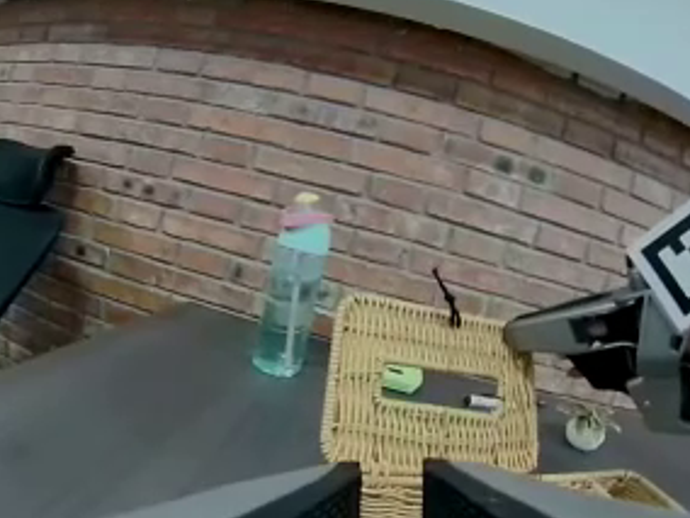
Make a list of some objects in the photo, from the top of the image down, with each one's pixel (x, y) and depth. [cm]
1. clear water bottle: [302, 246]; 51.3 cm
2. green eraser: [397, 378]; 59.3 cm
3. small white round object: [586, 434]; 53.6 cm

